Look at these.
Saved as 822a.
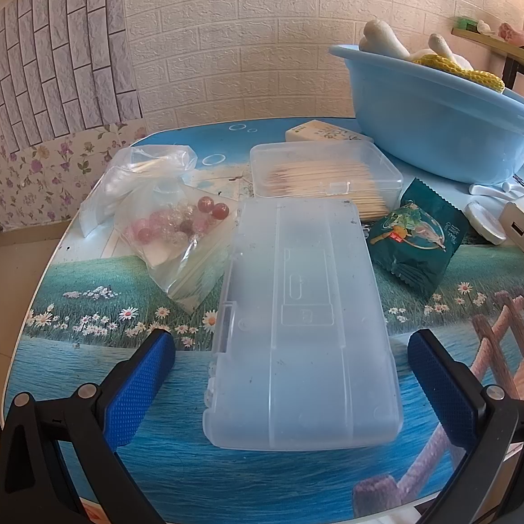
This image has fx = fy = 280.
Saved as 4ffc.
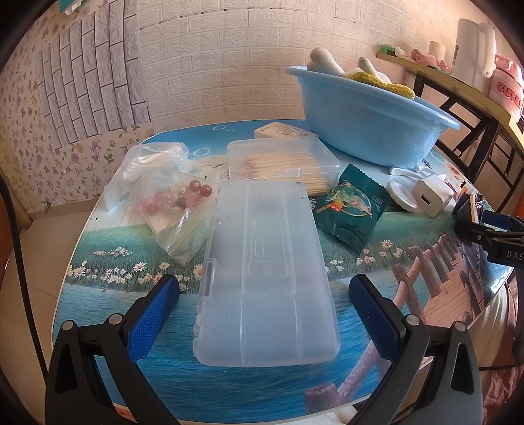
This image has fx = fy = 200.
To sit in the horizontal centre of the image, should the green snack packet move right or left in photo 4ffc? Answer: left
